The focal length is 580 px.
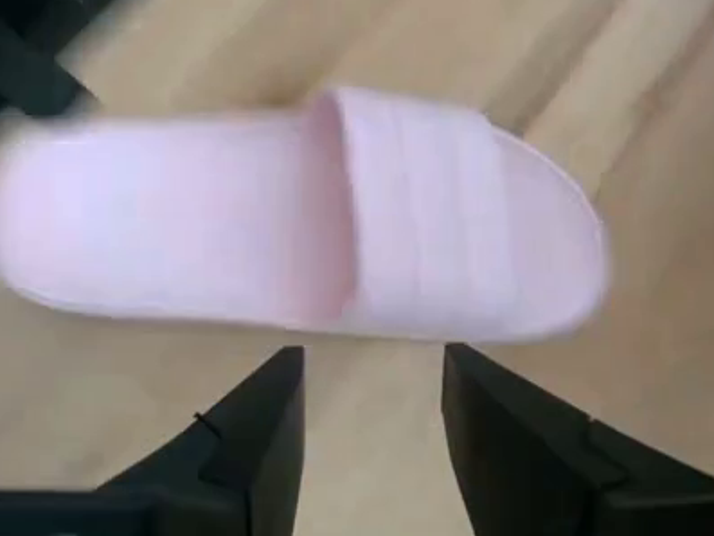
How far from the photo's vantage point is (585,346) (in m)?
0.276

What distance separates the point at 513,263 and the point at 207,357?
13.5 cm

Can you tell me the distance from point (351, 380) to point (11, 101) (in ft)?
0.657

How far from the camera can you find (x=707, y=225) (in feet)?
0.982

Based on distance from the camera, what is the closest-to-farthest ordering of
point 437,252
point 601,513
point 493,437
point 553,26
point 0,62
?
point 601,513 < point 493,437 < point 437,252 < point 0,62 < point 553,26

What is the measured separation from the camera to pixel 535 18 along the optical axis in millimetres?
307

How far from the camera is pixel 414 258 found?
206 mm

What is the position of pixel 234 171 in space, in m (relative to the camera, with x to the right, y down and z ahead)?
(-0.051, -0.040, 0.236)

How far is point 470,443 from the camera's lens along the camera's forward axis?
90 mm

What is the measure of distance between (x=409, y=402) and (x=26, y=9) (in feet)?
0.854

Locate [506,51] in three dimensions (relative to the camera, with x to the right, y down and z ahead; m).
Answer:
(0.076, -0.111, 0.301)

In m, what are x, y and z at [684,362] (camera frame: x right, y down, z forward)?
(0.154, 0.045, 0.283)

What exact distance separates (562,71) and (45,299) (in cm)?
26.8

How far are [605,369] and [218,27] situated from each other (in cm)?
24.7

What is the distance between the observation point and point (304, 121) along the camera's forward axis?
0.800ft

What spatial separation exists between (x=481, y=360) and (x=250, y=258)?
0.149m

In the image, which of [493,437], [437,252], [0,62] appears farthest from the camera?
[0,62]

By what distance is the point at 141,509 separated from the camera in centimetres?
3.3

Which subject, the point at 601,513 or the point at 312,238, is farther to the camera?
the point at 312,238

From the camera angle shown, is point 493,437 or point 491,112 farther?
point 491,112

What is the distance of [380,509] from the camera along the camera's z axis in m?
0.249

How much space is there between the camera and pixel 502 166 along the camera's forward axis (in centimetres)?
23.6
